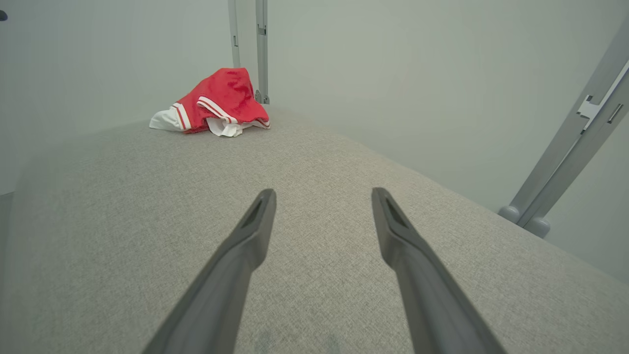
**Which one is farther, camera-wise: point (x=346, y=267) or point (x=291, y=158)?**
point (x=291, y=158)

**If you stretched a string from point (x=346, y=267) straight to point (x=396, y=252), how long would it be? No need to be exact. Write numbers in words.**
twelve centimetres

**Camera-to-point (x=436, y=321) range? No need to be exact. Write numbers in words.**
six centimetres

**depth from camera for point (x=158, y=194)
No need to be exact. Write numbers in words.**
twenty-six centimetres

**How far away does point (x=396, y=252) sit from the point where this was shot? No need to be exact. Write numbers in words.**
eight centimetres

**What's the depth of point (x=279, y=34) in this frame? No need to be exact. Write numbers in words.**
seventy-eight centimetres

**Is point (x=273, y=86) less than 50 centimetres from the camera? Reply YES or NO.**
NO

